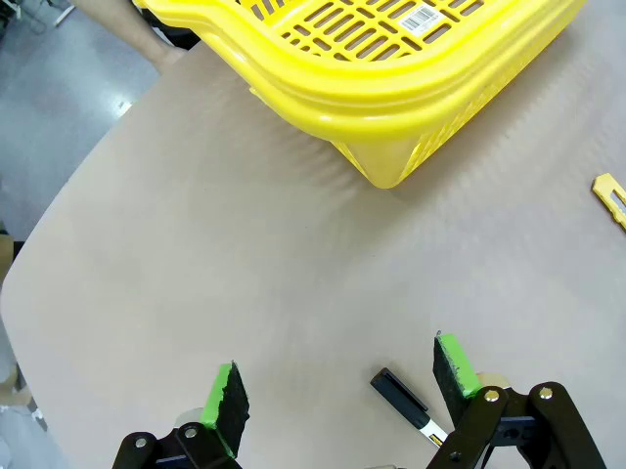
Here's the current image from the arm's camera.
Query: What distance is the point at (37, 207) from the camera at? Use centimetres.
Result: 150
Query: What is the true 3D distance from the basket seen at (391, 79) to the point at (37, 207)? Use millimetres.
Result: 2037
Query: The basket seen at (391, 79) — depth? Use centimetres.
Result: 13
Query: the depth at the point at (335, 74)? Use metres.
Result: 0.14
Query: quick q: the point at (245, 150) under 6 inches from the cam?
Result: nope
